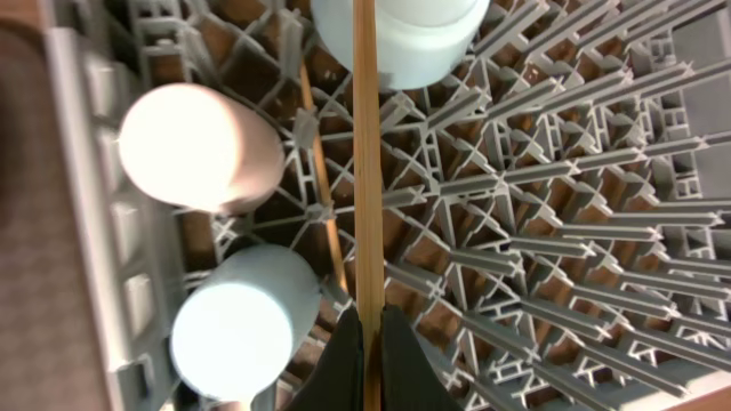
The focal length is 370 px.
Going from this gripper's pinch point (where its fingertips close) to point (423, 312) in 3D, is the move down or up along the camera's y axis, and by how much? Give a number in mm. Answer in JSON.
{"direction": "down", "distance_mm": 50}

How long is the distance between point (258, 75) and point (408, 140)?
0.410 ft

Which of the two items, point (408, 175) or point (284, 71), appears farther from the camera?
point (408, 175)

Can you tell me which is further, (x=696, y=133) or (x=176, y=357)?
(x=696, y=133)

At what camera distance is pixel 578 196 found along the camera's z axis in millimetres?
324

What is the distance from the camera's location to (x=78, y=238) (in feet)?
0.825

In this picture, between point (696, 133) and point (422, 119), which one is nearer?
point (422, 119)

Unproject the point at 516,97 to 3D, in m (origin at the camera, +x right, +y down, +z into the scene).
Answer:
(0.111, -0.076, 0.264)

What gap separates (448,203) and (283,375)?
0.591 feet

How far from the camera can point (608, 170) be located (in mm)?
333

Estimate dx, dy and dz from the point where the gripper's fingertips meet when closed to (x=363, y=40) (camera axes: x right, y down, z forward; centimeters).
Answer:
(0.1, -8.1, 1.1)

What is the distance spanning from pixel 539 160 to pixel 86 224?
31.7cm

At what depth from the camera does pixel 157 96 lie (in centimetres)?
17.0

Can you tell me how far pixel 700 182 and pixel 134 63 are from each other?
1.612 ft

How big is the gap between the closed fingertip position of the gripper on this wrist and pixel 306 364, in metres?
0.212

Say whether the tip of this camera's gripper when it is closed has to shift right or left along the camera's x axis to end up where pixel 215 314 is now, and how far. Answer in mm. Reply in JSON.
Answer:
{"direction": "left", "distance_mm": 68}

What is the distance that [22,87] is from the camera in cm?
24.8

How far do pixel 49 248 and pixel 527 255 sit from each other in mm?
358

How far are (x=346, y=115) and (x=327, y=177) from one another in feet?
0.162

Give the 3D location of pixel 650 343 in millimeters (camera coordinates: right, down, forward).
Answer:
(251, 121, 319)

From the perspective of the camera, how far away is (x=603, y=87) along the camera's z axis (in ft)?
0.843

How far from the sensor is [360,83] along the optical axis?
0.105 meters

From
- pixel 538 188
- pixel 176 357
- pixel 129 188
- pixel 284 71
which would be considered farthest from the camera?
pixel 538 188

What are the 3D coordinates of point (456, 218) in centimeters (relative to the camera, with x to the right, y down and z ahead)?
(7.7, 1.2, 30.5)

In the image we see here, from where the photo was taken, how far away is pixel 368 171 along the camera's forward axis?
102mm

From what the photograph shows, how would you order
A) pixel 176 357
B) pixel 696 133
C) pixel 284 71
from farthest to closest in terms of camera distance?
pixel 696 133, pixel 284 71, pixel 176 357

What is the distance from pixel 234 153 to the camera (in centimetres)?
17.6
